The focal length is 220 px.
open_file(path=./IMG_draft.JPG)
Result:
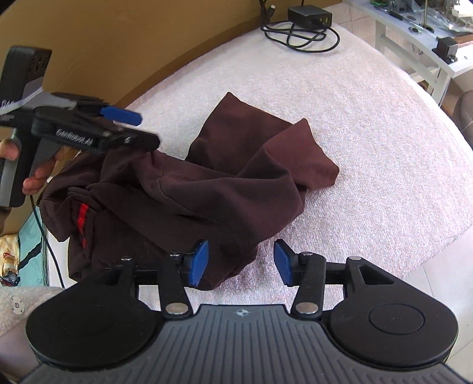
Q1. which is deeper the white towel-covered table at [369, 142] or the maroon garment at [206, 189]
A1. I'd go with the white towel-covered table.

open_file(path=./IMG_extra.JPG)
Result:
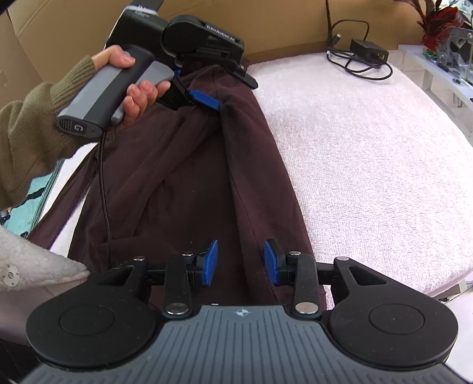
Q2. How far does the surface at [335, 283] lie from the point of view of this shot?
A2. Roughly 0.082 m.

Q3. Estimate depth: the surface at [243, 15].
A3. Maybe 0.341 m.

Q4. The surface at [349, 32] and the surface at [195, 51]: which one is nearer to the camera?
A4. The surface at [195, 51] is the nearer one.

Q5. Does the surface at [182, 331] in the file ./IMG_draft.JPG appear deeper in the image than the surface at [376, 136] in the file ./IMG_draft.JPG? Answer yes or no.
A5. No

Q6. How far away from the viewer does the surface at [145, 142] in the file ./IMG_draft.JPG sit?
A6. Close to 0.202 m.

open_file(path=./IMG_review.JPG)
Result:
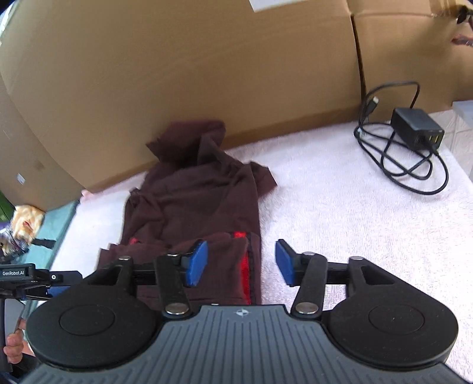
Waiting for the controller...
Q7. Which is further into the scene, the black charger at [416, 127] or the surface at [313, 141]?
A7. The surface at [313, 141].

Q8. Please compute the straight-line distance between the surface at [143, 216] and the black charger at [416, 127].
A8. It's about 0.390 m.

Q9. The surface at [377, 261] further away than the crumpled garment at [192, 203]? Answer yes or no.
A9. No

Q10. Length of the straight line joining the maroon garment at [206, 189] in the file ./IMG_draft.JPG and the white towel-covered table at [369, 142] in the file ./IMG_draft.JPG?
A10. It comes to 0.175 m.

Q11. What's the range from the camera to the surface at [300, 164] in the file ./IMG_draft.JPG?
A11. About 0.179 m.

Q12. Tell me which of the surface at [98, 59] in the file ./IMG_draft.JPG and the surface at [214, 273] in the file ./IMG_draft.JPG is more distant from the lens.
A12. The surface at [98, 59] in the file ./IMG_draft.JPG, by depth.

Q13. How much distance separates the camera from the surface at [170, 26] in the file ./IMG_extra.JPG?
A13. It's about 0.184 m away.

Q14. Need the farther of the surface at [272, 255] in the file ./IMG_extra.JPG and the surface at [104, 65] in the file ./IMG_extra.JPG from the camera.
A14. Looks like the surface at [104, 65] in the file ./IMG_extra.JPG.

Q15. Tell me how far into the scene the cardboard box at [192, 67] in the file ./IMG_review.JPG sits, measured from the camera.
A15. Somewhere near 0.283 m.

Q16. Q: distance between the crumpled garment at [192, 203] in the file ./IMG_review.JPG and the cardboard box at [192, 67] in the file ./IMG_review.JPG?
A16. roughly 0.201 m

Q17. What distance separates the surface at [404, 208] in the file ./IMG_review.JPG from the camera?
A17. 0.180 m.

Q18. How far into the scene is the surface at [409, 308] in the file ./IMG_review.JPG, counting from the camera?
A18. Approximately 0.047 m.

